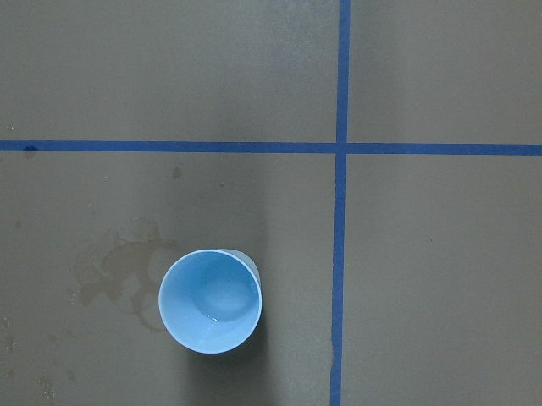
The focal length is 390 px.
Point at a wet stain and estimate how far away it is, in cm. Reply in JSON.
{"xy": [112, 266], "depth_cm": 38.1}
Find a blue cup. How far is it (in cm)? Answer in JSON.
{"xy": [209, 296], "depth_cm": 36.3}
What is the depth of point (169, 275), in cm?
29.4
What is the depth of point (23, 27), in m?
0.387
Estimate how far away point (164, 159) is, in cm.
37.6
